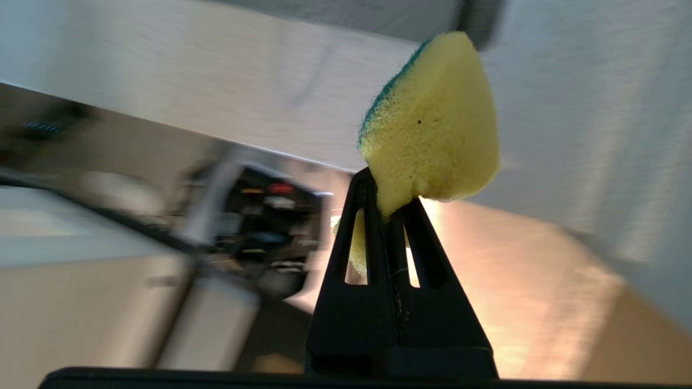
1. From the camera's point of view, is pixel (645,127) more than 60 centimeters away? Return a boolean.
False
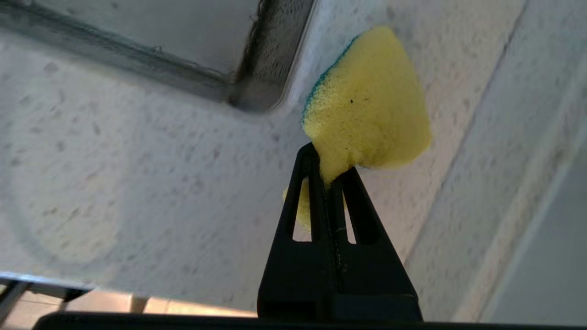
2. From the camera's point of view, is the counter near (137,151) more than 20 centimeters away? Return a boolean.
False
